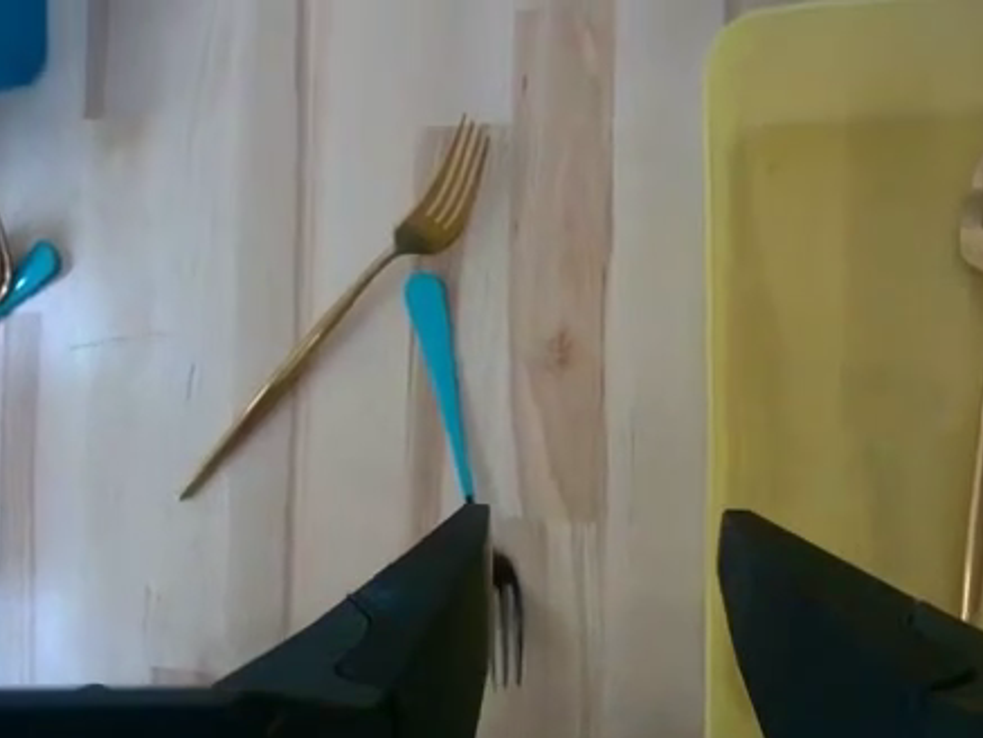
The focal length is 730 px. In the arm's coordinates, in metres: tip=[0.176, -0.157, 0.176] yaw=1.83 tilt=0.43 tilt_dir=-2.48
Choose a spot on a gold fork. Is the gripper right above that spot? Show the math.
Gold fork: at (433, 226)
Spot straight below the gripper: (650, 478)
Offset right in the image ≈ -0.093 m
Offset up in the image ≈ 0.107 m
Image right, in the arm's axes = (cos(yaw), sin(yaw)) = (cos(1.83), sin(1.83)) = (-0.256, 0.967)
Image up, in the arm's axes = (-sin(yaw), cos(yaw)) = (-0.967, -0.256)
Move = offset right * image right + offset up * image up = -0.093 * (-0.256, 0.967) + 0.107 * (-0.967, -0.256) = (-0.080, -0.117) m
Goal = tip + move = (0.176, -0.157) + (-0.080, -0.117) = (0.096, -0.274) m
Length of the move = sqrt((-0.080)^2 + (-0.117)^2) = 0.142 m
Lined up (within 0.02 m)? 0.142 >= 0.02, so no
